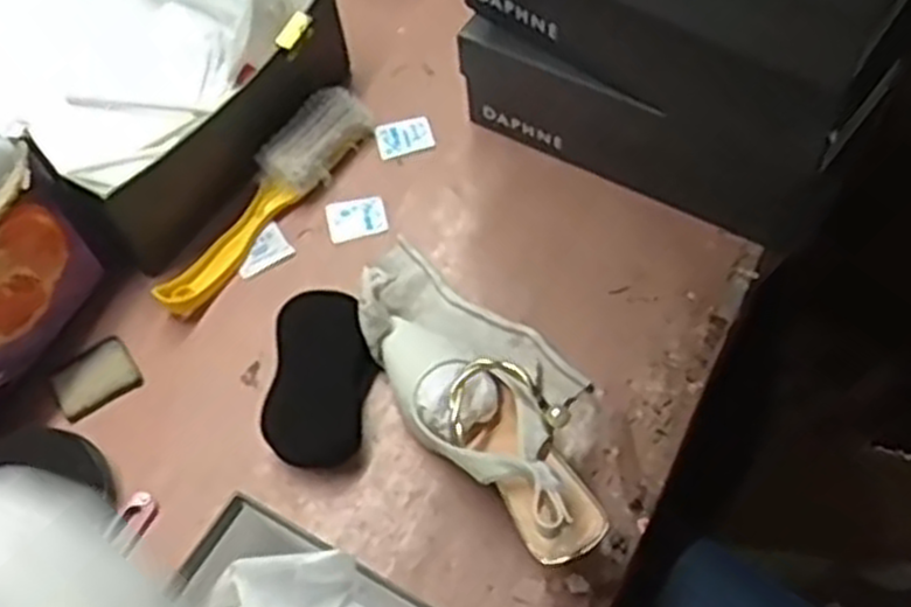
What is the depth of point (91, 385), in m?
0.669
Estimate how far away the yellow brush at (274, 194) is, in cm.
71.5
